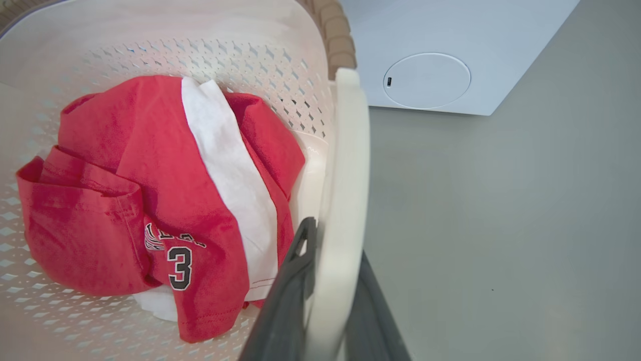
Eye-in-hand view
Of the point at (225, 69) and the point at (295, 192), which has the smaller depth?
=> The point at (225, 69)
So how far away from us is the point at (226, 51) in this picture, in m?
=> Approx. 0.150 m
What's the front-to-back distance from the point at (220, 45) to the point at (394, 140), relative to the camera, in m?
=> Approx. 0.064 m
